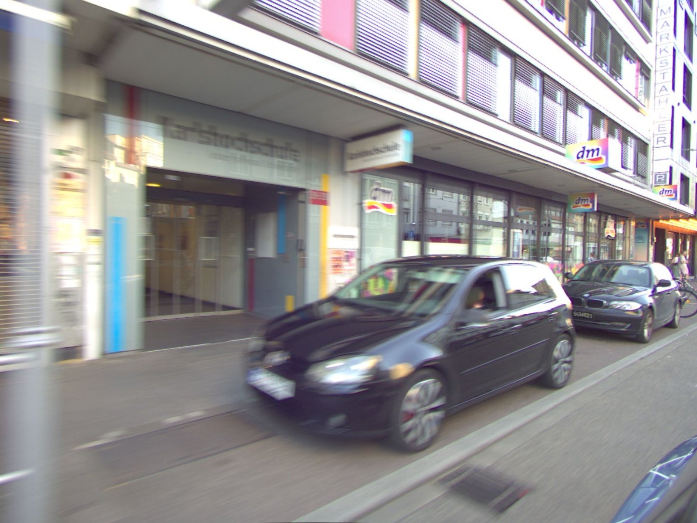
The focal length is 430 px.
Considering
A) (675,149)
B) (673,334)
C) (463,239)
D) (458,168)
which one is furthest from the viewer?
(675,149)

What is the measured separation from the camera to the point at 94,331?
5.18 m

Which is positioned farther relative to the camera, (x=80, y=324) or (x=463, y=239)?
(x=463, y=239)

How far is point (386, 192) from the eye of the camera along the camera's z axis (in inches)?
355

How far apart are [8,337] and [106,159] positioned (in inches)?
92.7

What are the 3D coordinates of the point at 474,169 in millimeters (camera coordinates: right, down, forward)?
(3107, -2215, 11019)

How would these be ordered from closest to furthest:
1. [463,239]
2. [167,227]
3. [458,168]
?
[458,168] → [167,227] → [463,239]

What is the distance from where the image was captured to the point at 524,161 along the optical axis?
1042 centimetres

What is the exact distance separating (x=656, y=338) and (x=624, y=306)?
952 mm

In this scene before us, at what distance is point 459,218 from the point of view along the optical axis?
11.0 meters

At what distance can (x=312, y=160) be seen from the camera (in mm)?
7574

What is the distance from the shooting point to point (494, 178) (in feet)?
38.5

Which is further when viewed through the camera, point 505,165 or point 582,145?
point 582,145

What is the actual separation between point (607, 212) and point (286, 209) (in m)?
15.9

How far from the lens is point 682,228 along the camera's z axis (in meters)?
28.9

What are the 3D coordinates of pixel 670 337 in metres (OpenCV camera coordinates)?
(5.97, 1.36, 8.54)

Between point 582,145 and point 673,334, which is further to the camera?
point 582,145

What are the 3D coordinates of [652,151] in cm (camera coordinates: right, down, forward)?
(1529, -537, 2298)

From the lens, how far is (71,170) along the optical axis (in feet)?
16.4

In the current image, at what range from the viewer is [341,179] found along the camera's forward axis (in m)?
8.09

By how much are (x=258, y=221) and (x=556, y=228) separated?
431 inches

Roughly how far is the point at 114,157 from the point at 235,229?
4177 millimetres

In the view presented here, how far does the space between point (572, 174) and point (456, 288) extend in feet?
32.7
